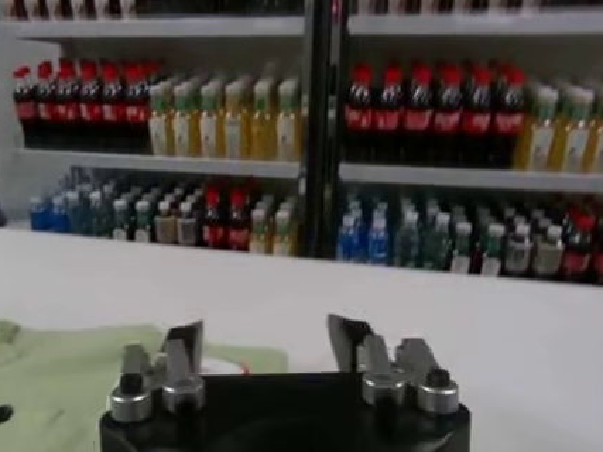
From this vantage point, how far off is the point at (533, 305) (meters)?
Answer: 0.498 meters
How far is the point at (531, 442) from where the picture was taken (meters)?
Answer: 0.335 meters
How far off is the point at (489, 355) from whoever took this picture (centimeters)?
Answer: 42.1 centimeters
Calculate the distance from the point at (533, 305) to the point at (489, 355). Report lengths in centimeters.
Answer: 11.0 centimeters
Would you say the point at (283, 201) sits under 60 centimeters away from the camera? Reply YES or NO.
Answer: NO
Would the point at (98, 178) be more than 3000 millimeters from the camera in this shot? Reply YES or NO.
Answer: NO
